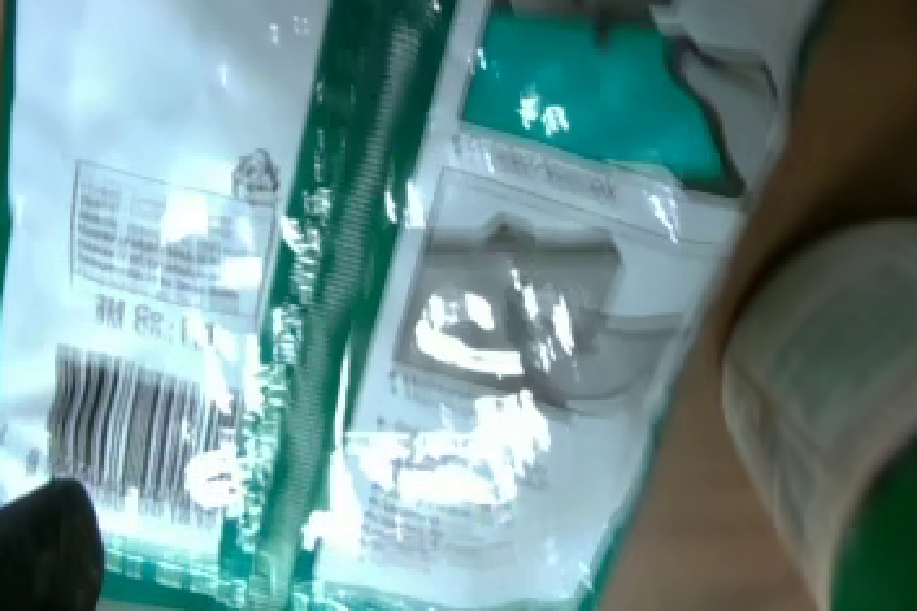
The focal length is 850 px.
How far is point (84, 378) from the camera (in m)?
0.16
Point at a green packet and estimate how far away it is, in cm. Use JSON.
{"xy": [409, 11], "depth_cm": 13.8}
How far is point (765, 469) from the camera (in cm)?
15.2
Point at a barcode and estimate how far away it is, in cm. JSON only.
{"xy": [138, 419], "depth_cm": 16.5}
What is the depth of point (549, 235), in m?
0.16
